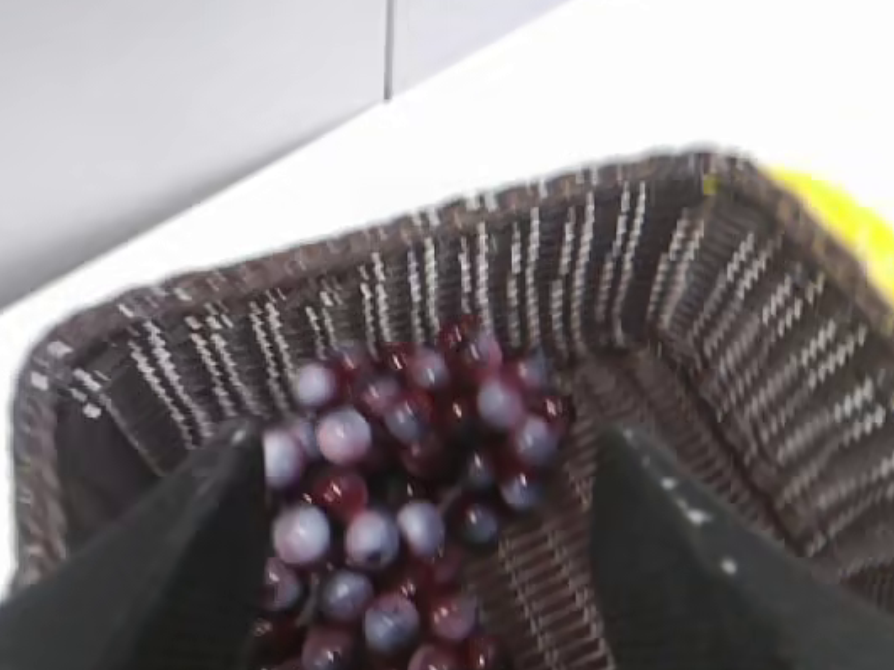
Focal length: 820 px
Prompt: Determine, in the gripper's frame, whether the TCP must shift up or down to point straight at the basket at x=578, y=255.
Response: down

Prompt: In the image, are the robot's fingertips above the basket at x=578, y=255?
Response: no

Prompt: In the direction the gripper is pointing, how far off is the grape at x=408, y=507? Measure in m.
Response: around 0.183 metres

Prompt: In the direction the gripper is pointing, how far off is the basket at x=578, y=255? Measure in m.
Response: around 0.241 metres

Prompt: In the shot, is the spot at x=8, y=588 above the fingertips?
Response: no

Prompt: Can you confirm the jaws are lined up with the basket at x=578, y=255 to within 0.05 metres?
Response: no

